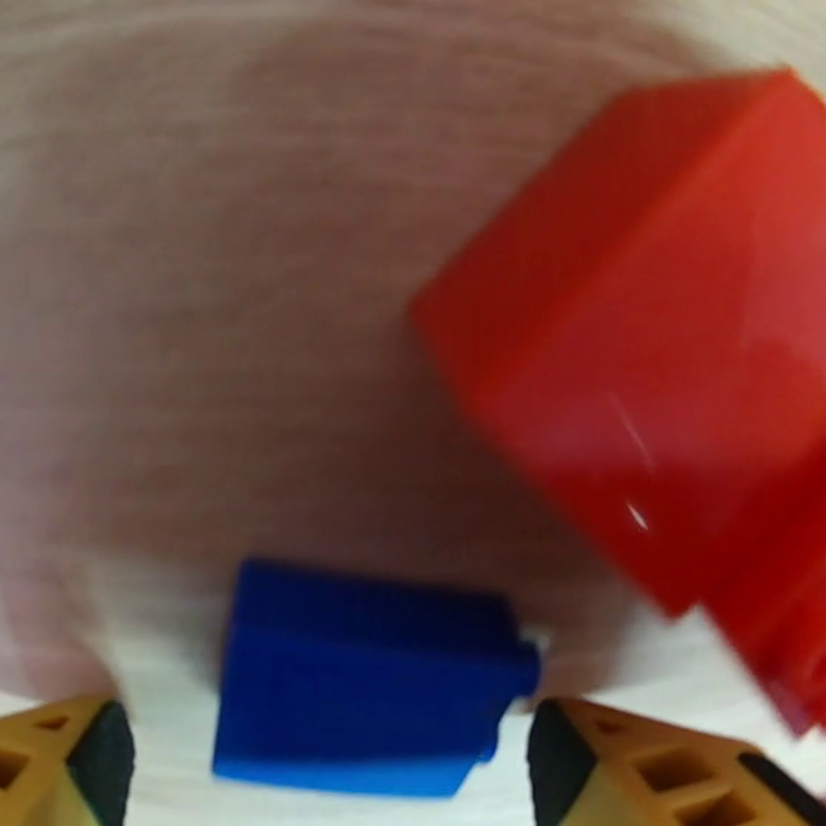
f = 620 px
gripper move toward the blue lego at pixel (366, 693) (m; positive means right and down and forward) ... [+0.003, -0.023, -0.010]
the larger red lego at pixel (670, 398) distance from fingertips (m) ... 0.076
